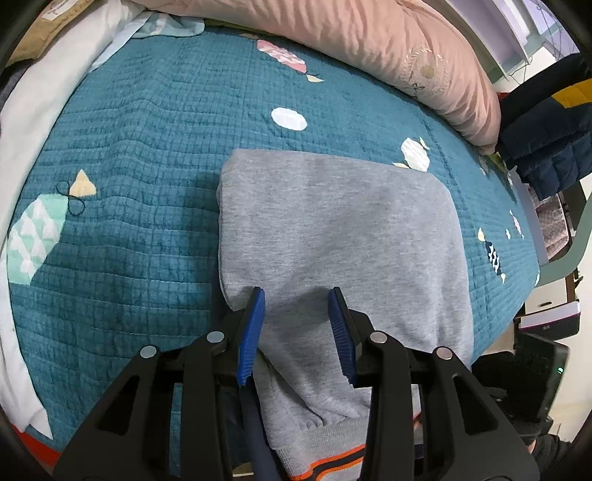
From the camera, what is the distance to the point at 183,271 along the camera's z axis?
0.462 ft

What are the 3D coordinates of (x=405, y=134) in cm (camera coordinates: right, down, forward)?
(18.9, -17.9, 33.1)

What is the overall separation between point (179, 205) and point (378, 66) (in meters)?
0.418

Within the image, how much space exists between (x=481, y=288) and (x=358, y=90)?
39.9 cm

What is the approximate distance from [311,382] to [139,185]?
184 millimetres

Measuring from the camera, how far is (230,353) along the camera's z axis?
0.070 metres

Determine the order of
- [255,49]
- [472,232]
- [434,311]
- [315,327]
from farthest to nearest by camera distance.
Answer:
[472,232] → [255,49] → [434,311] → [315,327]

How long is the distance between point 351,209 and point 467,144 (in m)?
0.690

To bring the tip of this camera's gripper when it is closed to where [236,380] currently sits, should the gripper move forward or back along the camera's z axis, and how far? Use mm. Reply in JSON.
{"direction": "back", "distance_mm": 69}

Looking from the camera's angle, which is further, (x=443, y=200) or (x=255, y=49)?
(x=255, y=49)

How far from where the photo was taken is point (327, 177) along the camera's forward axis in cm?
15.1

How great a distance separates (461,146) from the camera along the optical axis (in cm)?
47.7

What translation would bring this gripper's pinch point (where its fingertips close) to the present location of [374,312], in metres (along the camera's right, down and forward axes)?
(0.050, 0.012, 0.002)

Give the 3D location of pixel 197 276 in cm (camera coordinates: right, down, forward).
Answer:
(-6.7, 2.6, 14.3)

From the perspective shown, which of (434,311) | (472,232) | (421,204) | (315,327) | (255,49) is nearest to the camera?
(315,327)

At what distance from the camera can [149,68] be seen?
0.583ft

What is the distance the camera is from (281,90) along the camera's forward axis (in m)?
0.245

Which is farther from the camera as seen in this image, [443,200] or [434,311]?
[443,200]

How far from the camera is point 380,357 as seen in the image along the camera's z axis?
6.8 cm

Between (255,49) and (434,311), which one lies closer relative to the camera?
(434,311)

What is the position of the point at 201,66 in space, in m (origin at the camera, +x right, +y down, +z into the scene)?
(-0.122, -0.222, 0.211)

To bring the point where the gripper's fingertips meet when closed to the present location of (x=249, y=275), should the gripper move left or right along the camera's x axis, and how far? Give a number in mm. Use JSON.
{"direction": "left", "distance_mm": 25}

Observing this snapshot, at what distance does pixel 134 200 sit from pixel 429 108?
65.7 cm

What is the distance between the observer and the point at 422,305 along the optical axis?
0.141 metres

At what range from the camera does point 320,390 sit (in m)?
0.113

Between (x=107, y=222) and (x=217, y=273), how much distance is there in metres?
0.095

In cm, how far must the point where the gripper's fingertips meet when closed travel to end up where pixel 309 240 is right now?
3.5
